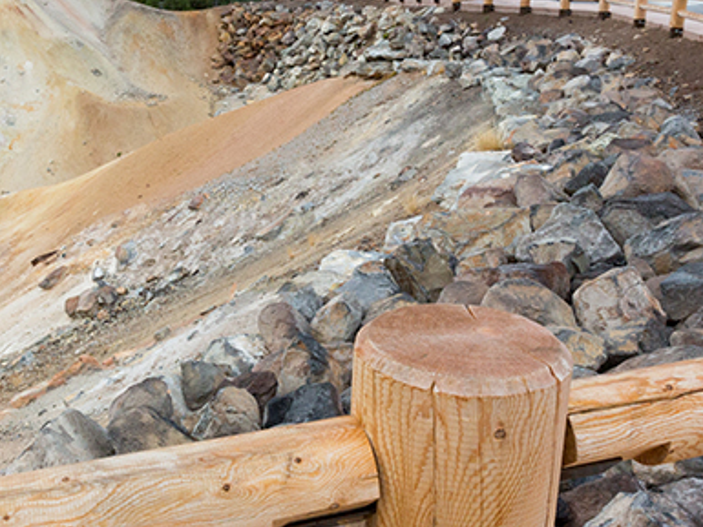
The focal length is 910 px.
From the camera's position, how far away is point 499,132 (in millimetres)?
11217

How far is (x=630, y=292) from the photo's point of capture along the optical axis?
566 cm

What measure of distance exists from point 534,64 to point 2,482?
15.5m

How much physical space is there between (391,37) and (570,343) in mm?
19769

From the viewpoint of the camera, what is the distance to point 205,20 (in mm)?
37039

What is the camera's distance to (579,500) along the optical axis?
4.06 meters

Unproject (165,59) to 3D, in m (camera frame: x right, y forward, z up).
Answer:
(-7.20, 34.08, 7.85)

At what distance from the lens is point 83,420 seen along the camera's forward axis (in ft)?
17.4

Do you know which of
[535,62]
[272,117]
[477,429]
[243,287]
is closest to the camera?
[477,429]

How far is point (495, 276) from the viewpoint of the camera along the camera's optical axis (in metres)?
6.35

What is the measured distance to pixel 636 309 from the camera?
219 inches

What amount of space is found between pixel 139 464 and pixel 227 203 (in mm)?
13636

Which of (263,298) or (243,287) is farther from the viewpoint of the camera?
(243,287)

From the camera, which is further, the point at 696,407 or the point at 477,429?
the point at 696,407

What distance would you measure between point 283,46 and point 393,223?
25751 millimetres

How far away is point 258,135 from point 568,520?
590 inches

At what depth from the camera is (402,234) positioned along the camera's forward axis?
852 centimetres

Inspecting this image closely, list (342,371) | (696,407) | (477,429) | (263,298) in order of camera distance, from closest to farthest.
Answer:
1. (477,429)
2. (696,407)
3. (342,371)
4. (263,298)

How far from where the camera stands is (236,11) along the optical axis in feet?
122

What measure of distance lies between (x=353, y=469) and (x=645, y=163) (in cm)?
665

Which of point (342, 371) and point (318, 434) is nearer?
point (318, 434)

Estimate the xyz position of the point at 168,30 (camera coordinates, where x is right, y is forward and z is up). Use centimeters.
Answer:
(-739, 3566, 940)

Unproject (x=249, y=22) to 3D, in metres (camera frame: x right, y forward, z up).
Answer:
(-4.22, 36.29, 9.79)
